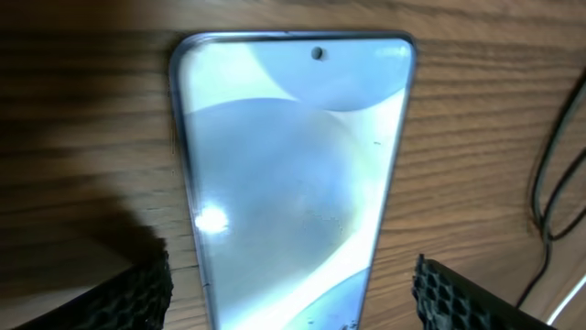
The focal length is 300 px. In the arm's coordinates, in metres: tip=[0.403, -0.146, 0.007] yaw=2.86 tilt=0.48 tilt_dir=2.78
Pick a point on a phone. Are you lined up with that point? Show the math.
Phone: pixel (289, 97)
Going straight down, the gripper lands at: (274, 245)
Error right in the picture: about 0.005 m
Error up in the picture: about 0.052 m
Picture right, in the arm's axes = (cos(yaw), sin(yaw)) = (cos(2.86), sin(2.86)) = (-0.961, 0.278)
Picture up, in the arm's axes = (-sin(yaw), cos(yaw)) = (-0.278, -0.961)
Move = error right * picture right + error up * picture up = 0.005 * (-0.961, 0.278) + 0.052 * (-0.278, -0.961) = (-0.019, -0.049) m
Goal = tip + move = (0.403, -0.146) + (-0.019, -0.049) = (0.384, -0.195) m
Length of the move = sqrt((-0.019)^2 + (-0.049)^2) = 0.053 m
Lined up (within 0.02 m)? 0.053 >= 0.02, so no
